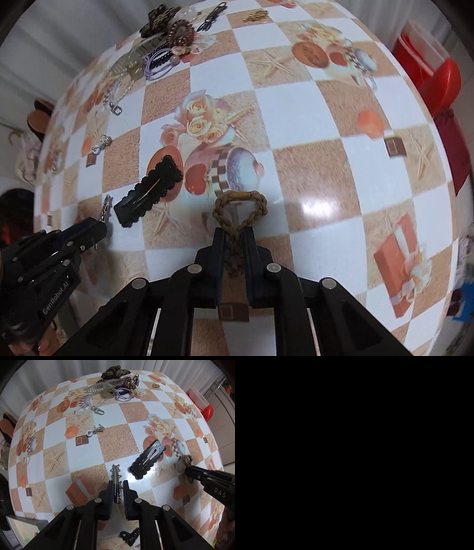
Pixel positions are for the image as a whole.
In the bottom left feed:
How far does the bench @ (61, 433) lie from the point of view of this shot? Measure in centimeters. Roughly is fine.
about 16 cm
Pick the farther one: the black scalloped snap clip @ (147, 461) or the spot at (53, 412).
the spot at (53, 412)
Estimate how far from the lens the silver star hair clip @ (116, 475) is. Measure in centimeters. Roughly is fine.
about 14 cm
